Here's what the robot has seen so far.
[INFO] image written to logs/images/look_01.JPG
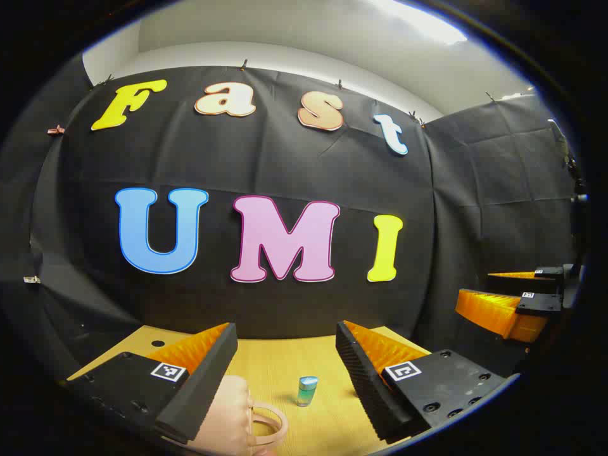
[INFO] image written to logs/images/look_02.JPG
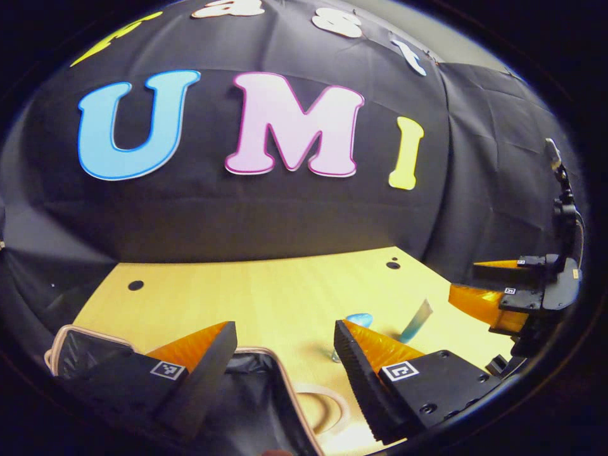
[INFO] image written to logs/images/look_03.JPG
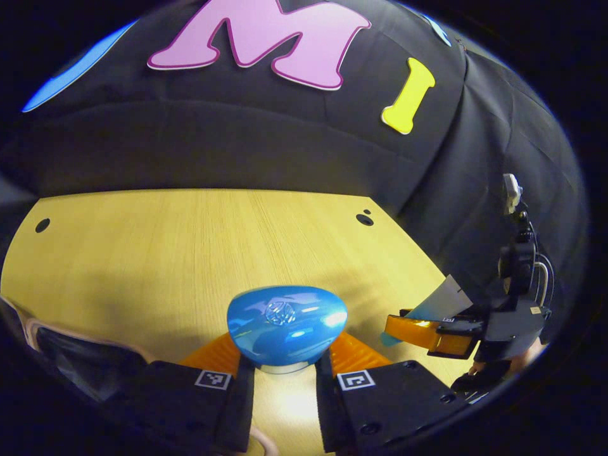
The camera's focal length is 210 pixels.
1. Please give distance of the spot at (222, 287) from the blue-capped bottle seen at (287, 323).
23.1 cm
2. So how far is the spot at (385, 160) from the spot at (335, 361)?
58.4 cm
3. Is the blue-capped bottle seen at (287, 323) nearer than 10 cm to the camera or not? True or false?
True
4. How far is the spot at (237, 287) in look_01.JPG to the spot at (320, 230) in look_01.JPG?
35.1 cm
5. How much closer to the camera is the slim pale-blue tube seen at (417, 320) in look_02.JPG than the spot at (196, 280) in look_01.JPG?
28.3 cm
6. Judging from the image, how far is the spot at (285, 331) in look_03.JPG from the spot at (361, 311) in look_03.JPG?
27.4 cm
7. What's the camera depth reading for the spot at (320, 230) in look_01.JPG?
68.2 cm
